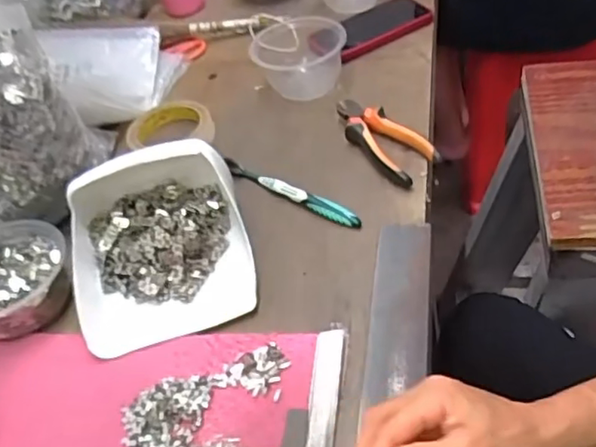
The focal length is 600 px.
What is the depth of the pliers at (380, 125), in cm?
65.3
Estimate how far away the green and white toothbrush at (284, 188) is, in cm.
62.0
